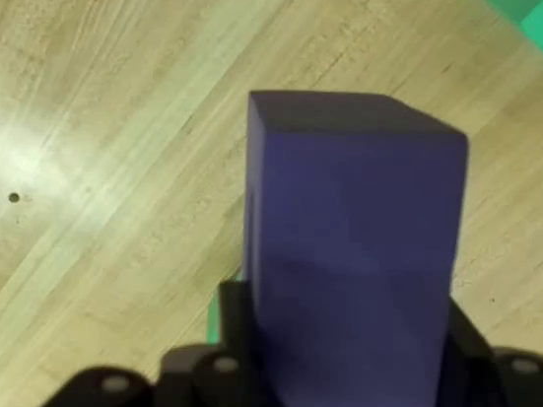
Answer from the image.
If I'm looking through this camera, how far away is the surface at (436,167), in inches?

Depth: 5.3 inches.

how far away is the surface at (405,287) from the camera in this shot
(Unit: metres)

Depth: 0.140 metres.

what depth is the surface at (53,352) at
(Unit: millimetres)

Somewhere near 480 millimetres.

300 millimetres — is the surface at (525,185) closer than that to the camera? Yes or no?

No.

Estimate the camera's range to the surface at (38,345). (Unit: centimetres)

The surface at (38,345) sits about 47.6 centimetres away.

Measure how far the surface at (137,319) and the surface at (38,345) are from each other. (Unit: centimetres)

roughly 7.2 centimetres

